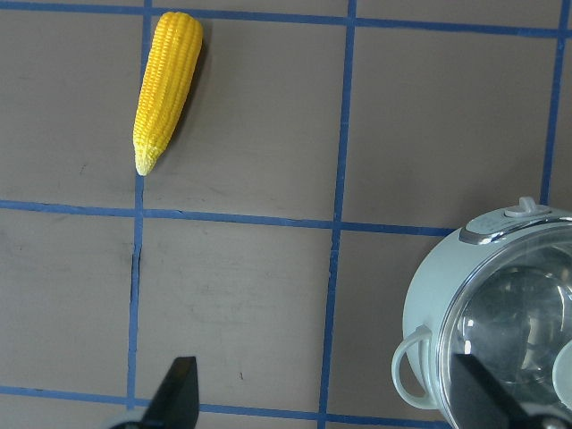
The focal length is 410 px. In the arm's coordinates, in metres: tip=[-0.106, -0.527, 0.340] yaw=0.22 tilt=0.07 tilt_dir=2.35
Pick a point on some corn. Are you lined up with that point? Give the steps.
Corn: pixel (177, 37)
Where the gripper would land: (309, 250)
Gap right in the picture ≈ -0.140 m
Gap up in the picture ≈ 0.236 m
Picture right, in the arm's axes = (cos(yaw), sin(yaw)) = (cos(0.22), sin(0.22)) = (0.976, 0.218)
Picture up, in the arm's axes = (-sin(yaw), cos(yaw)) = (-0.218, 0.976)
Move = gap right × picture right + gap up × picture up = -0.140 × (0.976, 0.218) + 0.236 × (-0.218, 0.976) = (-0.188, 0.200) m
Goal = tip + move = (-0.106, -0.527) + (-0.188, 0.200) = (-0.294, -0.327) m
Distance to move = √((-0.188)² + 0.200²) = 0.274 m
Lined up (within 0.02 m)? 0.274 ≥ 0.02, so no
